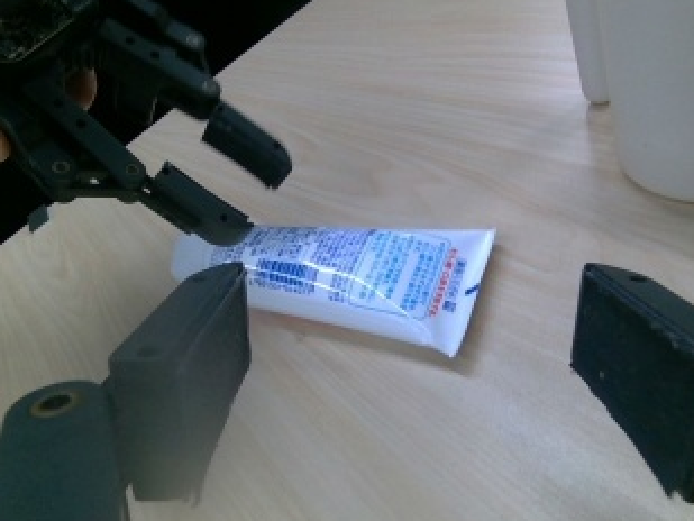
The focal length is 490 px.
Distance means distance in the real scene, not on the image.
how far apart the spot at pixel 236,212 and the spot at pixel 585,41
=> approx 0.177 m
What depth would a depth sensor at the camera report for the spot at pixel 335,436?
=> I'd say 0.184 m.
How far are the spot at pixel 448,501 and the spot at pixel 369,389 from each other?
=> Best guess: 0.053 m.
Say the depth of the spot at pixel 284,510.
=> The depth is 0.173 m.
